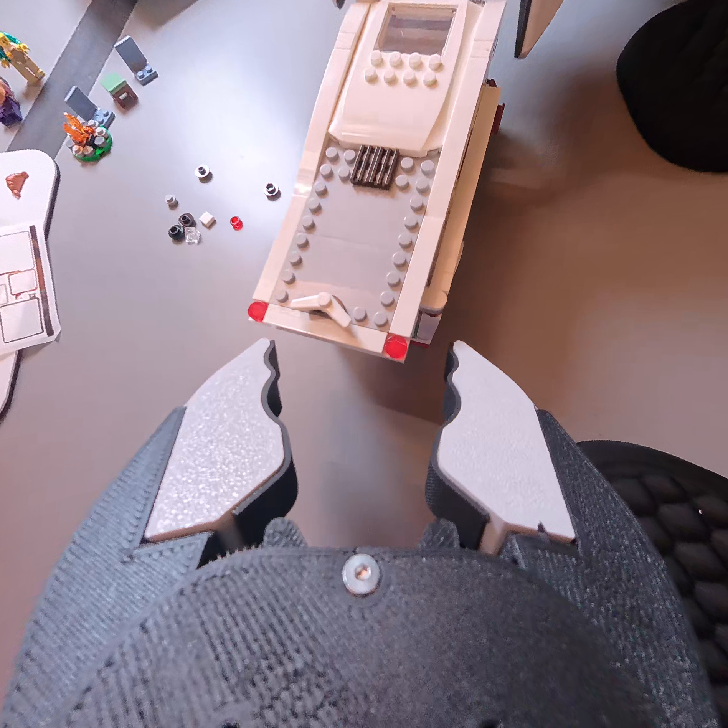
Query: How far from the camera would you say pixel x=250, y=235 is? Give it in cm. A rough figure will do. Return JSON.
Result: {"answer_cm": 22}
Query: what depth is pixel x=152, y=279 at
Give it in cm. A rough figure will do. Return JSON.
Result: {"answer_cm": 21}
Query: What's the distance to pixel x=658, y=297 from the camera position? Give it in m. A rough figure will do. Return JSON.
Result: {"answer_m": 0.18}
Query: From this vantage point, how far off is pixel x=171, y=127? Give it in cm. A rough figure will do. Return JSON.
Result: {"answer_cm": 24}
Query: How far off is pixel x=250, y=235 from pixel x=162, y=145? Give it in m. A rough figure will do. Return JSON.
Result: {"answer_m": 0.12}
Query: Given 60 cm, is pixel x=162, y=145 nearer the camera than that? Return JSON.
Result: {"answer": true}
